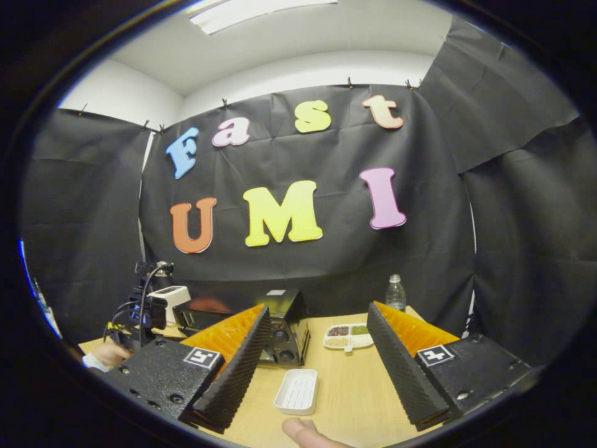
Q: The point at (353, 353) — depth?
[A] 22.7 centimeters
[B] 41.5 centimeters
[C] 75.8 centimeters
A: B
Q: What's the length of the vector from the point at (430, 127) to the point at (361, 106)?
[A] 20.8 centimeters
[B] 39.8 centimeters
[C] 76.1 centimeters
A: B
Q: What's the depth of the point at (250, 162) in this frame?
[A] 162.3 centimeters
[B] 93.5 centimeters
A: B
Q: Depth to the point at (232, 111), please.
[A] 216.8 centimeters
[B] 475.6 centimeters
[C] 98.8 centimeters
A: C
Q: Tell me how far into the scene the point at (357, 131) sits, measured from the camera.
[A] 144.9 centimeters
[B] 246.2 centimeters
[C] 85.2 centimeters
A: C
Q: Report the depth value at the point at (430, 127).
[A] 154.1 centimeters
[B] 77.2 centimeters
[C] 109.1 centimeters
[D] 217.8 centimeters
A: B
